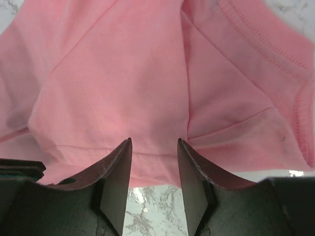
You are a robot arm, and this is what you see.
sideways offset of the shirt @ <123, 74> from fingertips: 29 millimetres to the left.
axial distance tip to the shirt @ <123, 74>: 69 millimetres.
